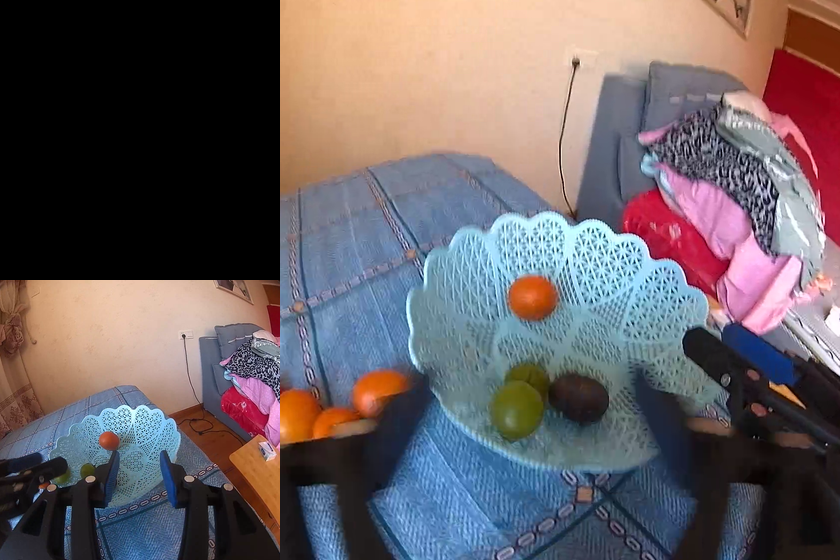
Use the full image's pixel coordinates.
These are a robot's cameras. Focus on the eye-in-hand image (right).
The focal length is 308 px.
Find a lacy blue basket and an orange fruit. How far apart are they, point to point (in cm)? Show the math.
Lacy blue basket: at (636, 273), depth ≈ 27.1 cm
Orange fruit: at (533, 297), depth ≈ 23.4 cm
Offset in the image plane ≈ 9.6 cm
Depth offset = 27.1 - 23.4 = 3.7 cm
Total distance = √(offset in the image plane² + depth offset²) = √(9.6² + 3.7²) = 10.3 cm
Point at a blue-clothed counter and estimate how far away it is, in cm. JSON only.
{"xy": [301, 263], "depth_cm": 26.6}
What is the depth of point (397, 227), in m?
0.32
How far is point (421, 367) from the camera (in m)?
0.15
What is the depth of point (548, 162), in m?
1.39
